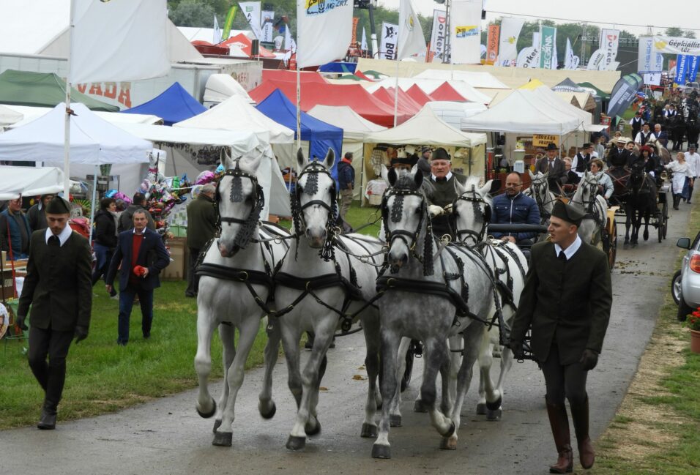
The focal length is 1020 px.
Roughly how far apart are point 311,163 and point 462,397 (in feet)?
7.92

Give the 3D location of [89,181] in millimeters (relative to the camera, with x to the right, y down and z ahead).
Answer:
(-4781, -1022, 18781)

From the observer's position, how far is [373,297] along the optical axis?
8.69 metres

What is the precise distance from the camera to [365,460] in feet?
25.8

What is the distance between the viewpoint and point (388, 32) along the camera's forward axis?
241ft

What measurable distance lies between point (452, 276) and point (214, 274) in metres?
1.91

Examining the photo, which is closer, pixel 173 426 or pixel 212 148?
pixel 173 426

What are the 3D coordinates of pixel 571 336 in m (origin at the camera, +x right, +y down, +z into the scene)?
(1.57, 0.70, 7.26)

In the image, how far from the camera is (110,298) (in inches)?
642

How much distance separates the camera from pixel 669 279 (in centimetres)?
2042

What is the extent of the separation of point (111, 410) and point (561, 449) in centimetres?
418

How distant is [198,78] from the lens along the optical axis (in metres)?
33.0

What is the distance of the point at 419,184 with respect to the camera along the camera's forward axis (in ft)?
26.0

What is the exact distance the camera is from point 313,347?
8.29 m

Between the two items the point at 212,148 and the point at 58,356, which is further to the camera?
the point at 212,148

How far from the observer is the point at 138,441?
8.23m

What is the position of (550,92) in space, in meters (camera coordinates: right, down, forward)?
(7.47, -5.41, 38.12)

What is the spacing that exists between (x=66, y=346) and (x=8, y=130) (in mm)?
10362

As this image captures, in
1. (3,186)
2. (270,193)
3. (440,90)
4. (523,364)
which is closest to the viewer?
(523,364)

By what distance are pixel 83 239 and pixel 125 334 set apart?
4.40m

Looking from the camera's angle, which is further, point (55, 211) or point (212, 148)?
point (212, 148)

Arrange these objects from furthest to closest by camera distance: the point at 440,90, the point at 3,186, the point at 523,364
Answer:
the point at 440,90 → the point at 3,186 → the point at 523,364

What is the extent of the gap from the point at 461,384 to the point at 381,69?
195 feet
